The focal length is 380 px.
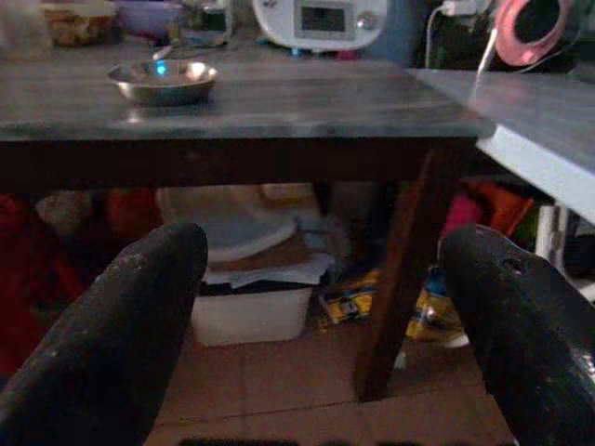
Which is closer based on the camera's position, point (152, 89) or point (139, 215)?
point (152, 89)

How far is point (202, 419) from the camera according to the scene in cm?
83.3

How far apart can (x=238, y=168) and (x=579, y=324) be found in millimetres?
437

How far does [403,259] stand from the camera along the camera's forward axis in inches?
24.23

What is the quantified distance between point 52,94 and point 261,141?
0.269 meters

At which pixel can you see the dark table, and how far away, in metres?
(278, 103), 0.479 metres

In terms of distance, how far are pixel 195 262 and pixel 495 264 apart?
0.069m

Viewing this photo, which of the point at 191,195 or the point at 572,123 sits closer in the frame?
the point at 572,123

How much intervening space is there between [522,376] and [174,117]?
0.423 metres

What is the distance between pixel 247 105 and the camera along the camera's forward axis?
46.8cm

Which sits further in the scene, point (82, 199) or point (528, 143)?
point (82, 199)

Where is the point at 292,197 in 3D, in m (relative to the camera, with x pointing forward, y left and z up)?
(1.039, 0.025, 0.066)

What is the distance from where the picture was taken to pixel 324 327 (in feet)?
3.455

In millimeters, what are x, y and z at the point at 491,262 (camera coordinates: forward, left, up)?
(79, -40, -9)

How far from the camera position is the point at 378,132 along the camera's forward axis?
1.469ft

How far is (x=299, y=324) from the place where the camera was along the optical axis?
0.982 m

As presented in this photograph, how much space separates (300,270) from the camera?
2.862 ft

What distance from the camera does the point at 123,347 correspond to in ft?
0.200
